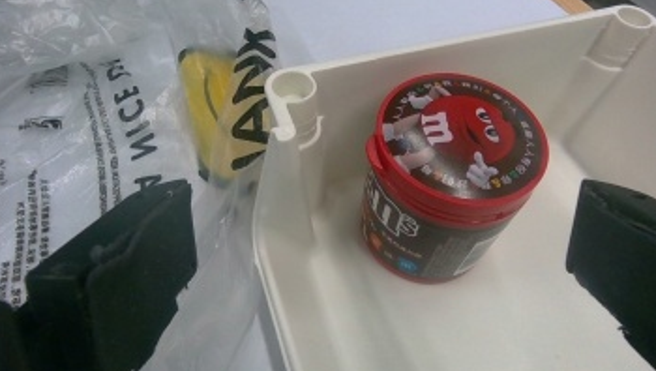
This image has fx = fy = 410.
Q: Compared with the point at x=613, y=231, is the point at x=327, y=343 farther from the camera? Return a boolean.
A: True
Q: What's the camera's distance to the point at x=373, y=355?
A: ~0.174 m.
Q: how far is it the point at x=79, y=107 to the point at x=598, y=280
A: ~0.260 m.
